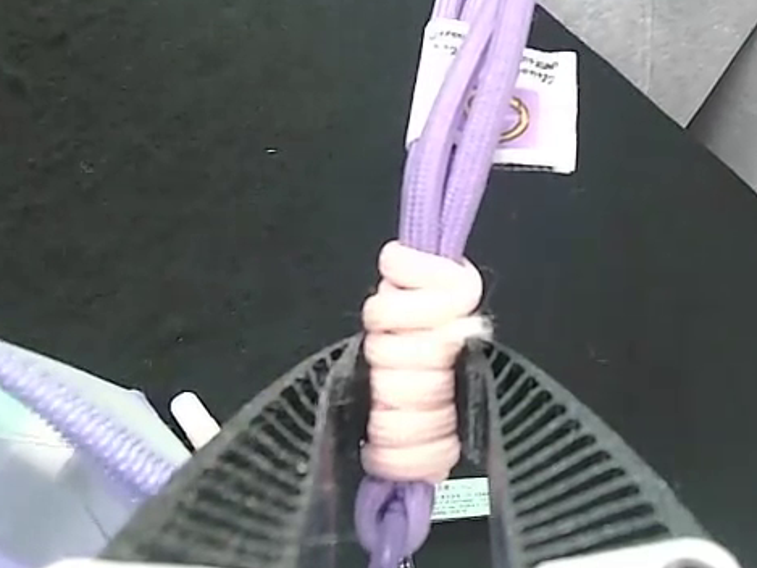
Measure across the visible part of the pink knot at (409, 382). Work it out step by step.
Physical size ≈ 3.8 cm
Edges: (385, 476), (443, 259)
Apparent size = sqrt((443 - 385)^2 + (476 - 259)^2) = 225 px
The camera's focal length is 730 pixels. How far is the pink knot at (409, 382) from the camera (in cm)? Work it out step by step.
Depth = focal length * physical size / apparent size = 730 * 3.8 / 225 = 12.3 cm
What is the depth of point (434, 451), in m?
0.12
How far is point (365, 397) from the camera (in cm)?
12.3
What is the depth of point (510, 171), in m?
0.42
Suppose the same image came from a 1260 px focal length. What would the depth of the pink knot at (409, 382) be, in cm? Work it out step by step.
Depth = focal length * physical size / apparent size = 1260 * 3.8 / 225 = 21.3 cm
